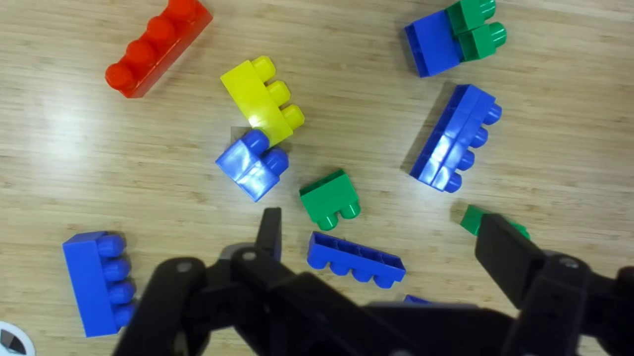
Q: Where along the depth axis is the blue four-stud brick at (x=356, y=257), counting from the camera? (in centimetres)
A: ~45.5 centimetres
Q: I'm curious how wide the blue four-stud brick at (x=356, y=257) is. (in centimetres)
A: ~4.2 centimetres
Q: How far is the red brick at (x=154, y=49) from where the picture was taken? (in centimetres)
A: ~35.9 centimetres
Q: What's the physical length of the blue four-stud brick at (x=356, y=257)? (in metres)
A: ~0.129 metres
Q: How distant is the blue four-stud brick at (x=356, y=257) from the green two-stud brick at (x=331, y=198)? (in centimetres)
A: ~8.5 centimetres
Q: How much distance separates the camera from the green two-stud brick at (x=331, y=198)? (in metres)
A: ~0.436 metres
